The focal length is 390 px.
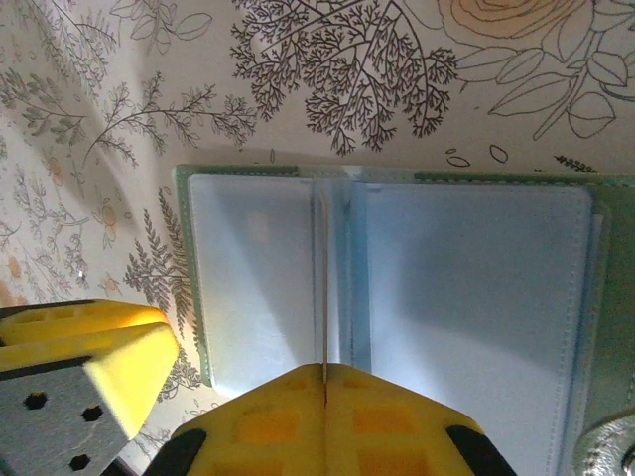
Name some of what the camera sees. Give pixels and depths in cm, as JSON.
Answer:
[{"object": "pale clasp", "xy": [615, 446], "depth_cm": 10.1}, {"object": "card holder", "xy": [466, 297], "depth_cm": 10.5}]

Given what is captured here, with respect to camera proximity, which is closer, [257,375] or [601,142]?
[601,142]

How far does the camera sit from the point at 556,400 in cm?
10.3

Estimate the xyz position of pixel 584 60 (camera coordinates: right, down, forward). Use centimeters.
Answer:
(5.9, -4.0, 8.6)

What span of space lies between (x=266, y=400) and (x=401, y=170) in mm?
74

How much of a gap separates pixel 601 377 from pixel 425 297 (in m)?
0.05

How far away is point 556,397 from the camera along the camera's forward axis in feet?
0.34

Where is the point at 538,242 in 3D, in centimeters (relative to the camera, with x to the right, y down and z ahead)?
(5.3, 0.1, 9.3)

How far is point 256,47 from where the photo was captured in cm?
13.2

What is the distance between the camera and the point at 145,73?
0.17 metres

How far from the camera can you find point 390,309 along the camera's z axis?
0.12 metres

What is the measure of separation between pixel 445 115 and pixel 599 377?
0.08 meters

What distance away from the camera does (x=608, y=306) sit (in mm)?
92

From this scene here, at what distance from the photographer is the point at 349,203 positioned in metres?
0.12

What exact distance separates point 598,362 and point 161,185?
0.577 feet

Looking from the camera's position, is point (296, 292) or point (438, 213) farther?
point (296, 292)

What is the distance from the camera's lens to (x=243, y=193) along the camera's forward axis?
133 mm

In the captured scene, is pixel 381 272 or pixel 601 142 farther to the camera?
pixel 381 272
